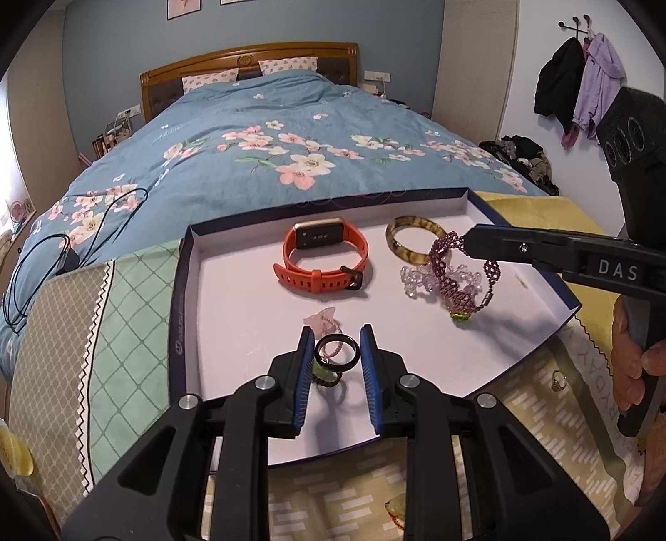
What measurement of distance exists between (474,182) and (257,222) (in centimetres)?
55.2

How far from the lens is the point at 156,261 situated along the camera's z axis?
198 millimetres

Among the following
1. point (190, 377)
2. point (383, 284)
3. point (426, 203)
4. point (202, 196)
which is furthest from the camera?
point (202, 196)

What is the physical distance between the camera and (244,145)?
51.1 cm

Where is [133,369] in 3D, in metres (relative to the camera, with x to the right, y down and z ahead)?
(-0.142, 0.071, 0.127)

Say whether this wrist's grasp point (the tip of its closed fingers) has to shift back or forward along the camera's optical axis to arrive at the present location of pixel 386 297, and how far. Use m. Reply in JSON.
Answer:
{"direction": "forward", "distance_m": 0.054}

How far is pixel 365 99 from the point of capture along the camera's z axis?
1223 millimetres

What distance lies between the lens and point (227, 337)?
0.155m

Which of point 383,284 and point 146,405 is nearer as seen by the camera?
point 146,405

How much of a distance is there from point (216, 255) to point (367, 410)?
171 millimetres

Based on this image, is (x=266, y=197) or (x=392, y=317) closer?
(x=392, y=317)

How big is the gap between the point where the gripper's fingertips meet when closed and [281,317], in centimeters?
5.3

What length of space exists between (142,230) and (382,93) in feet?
7.646

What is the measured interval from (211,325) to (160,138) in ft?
3.064

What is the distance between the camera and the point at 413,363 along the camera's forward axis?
148 millimetres

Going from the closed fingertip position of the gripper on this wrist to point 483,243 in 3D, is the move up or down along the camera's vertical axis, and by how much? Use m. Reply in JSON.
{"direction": "up", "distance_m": 0.049}

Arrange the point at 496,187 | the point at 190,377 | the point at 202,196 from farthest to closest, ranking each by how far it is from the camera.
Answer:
the point at 496,187 → the point at 202,196 → the point at 190,377

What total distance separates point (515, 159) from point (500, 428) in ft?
5.631

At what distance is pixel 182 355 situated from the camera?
0.401ft

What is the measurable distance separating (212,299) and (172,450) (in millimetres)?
144

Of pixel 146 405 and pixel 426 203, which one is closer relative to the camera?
pixel 146 405

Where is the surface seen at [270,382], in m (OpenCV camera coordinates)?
(-0.021, 0.037, 0.076)

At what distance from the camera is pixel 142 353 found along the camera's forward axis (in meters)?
0.137

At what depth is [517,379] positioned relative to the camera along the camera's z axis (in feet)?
0.445

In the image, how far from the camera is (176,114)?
1069 millimetres

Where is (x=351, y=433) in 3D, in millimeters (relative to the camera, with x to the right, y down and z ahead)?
(8, 89, 118)

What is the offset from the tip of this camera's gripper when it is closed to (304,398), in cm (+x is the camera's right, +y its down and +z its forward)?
(-1.1, 1.1, -4.9)
